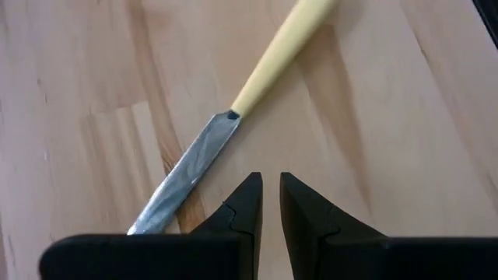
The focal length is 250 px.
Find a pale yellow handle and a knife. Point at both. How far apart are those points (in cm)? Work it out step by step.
Pale yellow handle: pixel (270, 63), depth ≈ 14.8 cm
Knife: pixel (191, 159), depth ≈ 14.0 cm
Difference in the image plane ≈ 7.2 cm
Depth difference = 14.8 − 14.0 = 0.8 cm
Total distance = √(difference in the image plane² + depth difference²) = √(7.2² + 0.8²) = 7.2 cm
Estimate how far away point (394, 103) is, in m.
0.16
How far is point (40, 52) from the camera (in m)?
0.15
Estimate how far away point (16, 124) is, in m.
0.14
